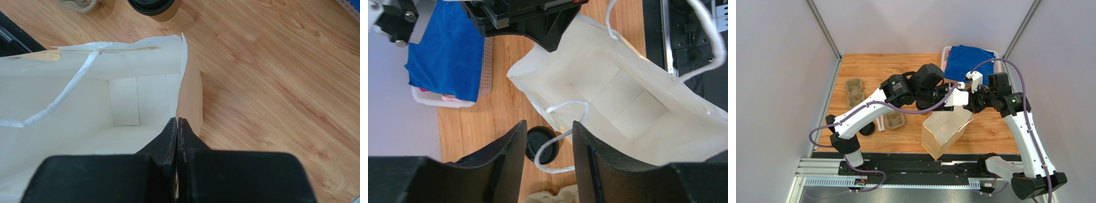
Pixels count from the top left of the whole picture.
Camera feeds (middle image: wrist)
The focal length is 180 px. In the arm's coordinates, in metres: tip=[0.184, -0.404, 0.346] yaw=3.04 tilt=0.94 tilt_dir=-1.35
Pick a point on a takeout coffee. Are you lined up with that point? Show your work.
Takeout coffee: pixel (540, 145)
Spot straight below the gripper: (603, 111)
Error right in the image: about -0.125 m
Error up in the image: about -0.076 m
Image right, in the arm's axes = (cos(yaw), sin(yaw)) = (cos(3.04), sin(3.04)) = (-0.995, 0.101)
Image up, in the arm's axes = (-sin(yaw), cos(yaw)) = (-0.101, -0.995)
Move = error right * image right + error up * image up = -0.125 * (-0.995, 0.101) + (-0.076) * (-0.101, -0.995) = (0.132, 0.063) m
New position = tip + move = (0.184, -0.404) + (0.132, 0.063) = (0.316, -0.341) m
Distance to move = sqrt(0.132^2 + 0.063^2) = 0.146 m
Lined up (within 0.02 m)? 0.146 >= 0.02, so no
